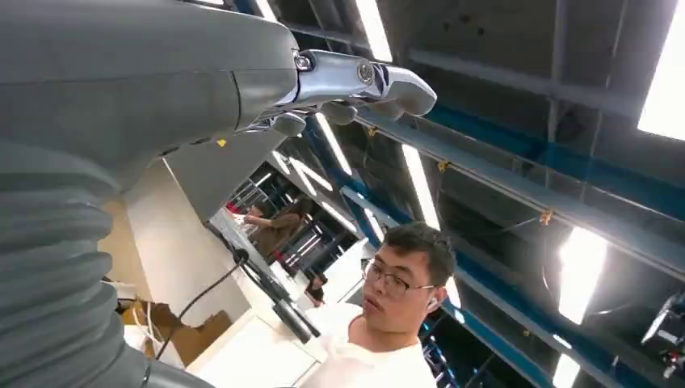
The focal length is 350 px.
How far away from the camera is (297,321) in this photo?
50.4cm

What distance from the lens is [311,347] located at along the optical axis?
55.3 centimetres

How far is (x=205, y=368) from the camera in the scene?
449mm
